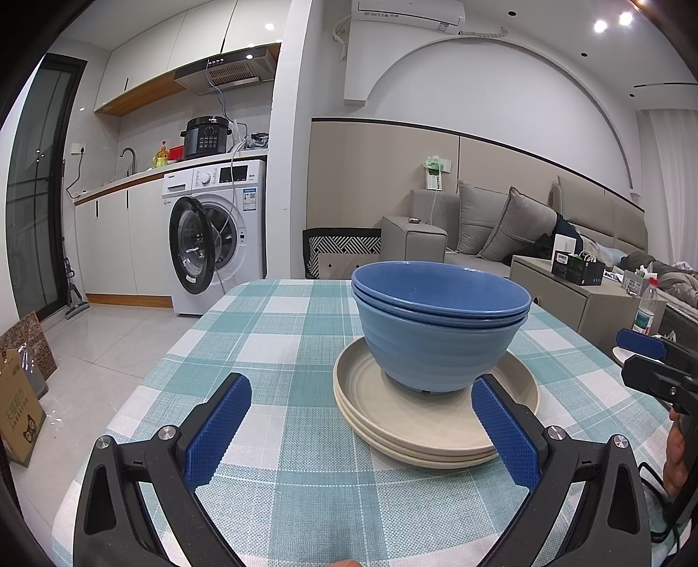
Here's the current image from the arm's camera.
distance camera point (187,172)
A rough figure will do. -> That's 42 inches.
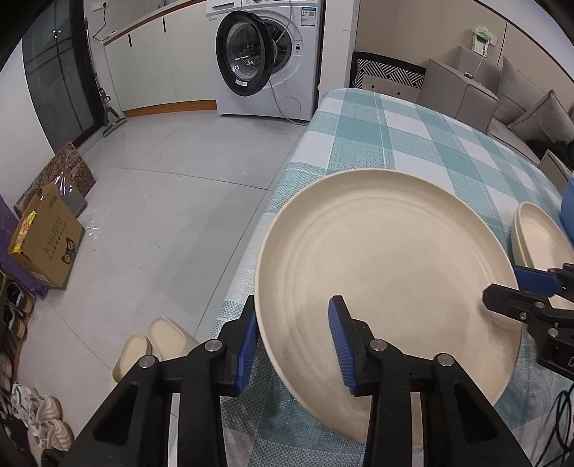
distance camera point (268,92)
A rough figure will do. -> That's 43 inches.
